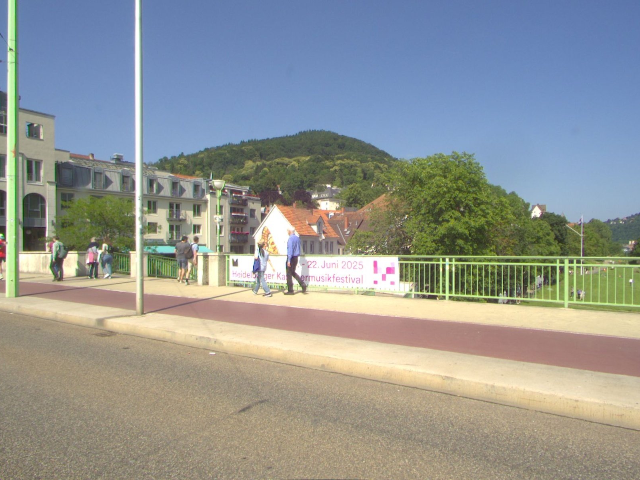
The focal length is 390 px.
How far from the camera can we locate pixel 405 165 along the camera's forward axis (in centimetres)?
3438

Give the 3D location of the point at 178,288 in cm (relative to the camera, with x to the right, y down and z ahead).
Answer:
(-461, 152, 1286)

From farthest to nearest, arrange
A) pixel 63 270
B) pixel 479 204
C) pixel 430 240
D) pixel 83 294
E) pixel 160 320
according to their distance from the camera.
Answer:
pixel 479 204 → pixel 430 240 → pixel 63 270 → pixel 83 294 → pixel 160 320

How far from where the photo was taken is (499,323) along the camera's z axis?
686cm

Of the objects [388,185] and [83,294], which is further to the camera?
[388,185]

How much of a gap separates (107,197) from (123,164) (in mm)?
29060

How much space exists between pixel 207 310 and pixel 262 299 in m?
1.87

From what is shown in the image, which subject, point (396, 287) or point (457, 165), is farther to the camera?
point (457, 165)

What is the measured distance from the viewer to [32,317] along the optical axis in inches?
355

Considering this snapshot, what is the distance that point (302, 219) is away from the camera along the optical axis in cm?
5526

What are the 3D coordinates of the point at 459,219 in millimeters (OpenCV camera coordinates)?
(10150, -1465, 28324)

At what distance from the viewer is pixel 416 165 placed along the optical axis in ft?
116

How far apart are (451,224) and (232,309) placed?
21.4 metres

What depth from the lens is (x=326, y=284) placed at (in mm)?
11181

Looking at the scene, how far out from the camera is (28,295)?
448 inches

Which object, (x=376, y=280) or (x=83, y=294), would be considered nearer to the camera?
(x=376, y=280)

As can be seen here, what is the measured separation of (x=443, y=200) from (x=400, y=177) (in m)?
6.67

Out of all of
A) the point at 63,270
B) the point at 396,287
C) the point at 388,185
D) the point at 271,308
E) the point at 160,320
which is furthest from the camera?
the point at 388,185

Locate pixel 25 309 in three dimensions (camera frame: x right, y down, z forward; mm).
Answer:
(-7110, 1607, 9568)

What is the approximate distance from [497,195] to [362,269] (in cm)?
2909

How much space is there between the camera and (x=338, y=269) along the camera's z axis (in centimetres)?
1100

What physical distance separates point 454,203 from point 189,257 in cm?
2048

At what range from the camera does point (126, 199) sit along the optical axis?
4223cm
